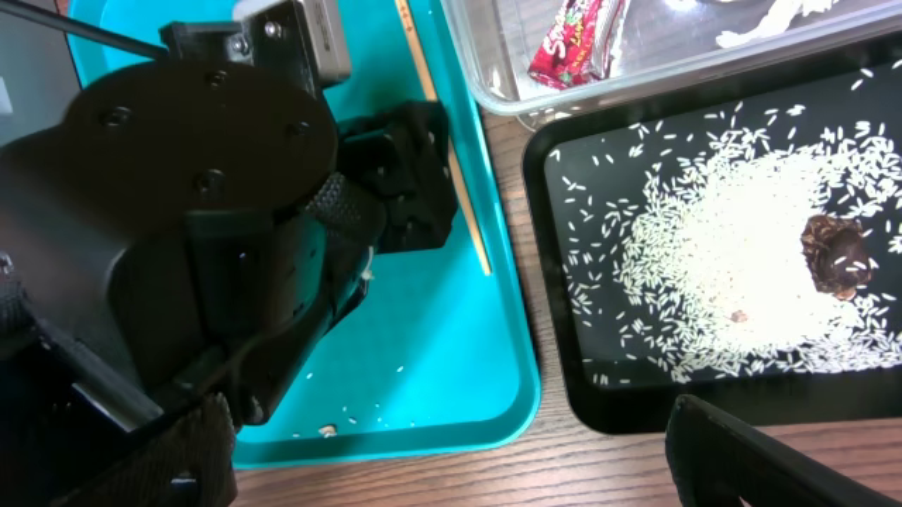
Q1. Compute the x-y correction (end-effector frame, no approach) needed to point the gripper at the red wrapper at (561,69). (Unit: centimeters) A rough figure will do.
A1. 6 cm right, then 6 cm up.

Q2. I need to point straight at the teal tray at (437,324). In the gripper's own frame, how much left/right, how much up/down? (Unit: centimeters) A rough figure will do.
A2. 1 cm left, then 11 cm down.

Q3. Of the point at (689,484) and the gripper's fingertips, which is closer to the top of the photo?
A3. The gripper's fingertips.

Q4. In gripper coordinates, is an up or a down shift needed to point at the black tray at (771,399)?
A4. Down.

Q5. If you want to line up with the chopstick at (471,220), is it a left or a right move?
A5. Right.

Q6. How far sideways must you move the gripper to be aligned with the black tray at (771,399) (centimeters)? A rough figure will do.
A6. 19 cm right.

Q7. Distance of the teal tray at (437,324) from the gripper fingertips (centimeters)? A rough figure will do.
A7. About 23 cm.

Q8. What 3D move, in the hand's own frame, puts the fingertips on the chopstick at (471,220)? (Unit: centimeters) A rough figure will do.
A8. 1 cm right, then 4 cm down, then 21 cm forward.

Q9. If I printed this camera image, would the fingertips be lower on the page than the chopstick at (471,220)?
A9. Yes.

